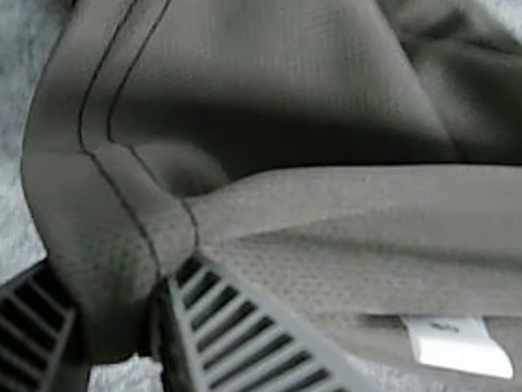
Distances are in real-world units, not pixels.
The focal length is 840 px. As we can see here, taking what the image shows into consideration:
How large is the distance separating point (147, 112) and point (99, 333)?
0.074 m

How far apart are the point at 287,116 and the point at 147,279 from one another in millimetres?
83

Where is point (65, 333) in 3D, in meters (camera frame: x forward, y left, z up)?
(0.108, 0.025, -0.018)

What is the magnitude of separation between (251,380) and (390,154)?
0.364 ft

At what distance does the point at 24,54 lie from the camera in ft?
0.629

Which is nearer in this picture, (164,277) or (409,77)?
(164,277)

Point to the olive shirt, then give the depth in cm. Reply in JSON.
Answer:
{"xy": [310, 71], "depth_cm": 19.2}

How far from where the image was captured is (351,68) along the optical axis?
19.4cm

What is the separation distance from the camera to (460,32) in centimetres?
21.3

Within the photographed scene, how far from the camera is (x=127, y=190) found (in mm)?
127

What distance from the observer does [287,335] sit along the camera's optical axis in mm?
103

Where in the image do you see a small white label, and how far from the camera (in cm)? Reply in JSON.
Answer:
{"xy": [457, 346], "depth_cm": 19.3}

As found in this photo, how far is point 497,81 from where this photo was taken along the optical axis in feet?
0.676

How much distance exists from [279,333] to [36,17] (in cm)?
12.0

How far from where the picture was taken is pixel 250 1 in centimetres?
18.6

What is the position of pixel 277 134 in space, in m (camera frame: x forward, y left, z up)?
(0.193, -0.004, 0.014)

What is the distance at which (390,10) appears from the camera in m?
0.207
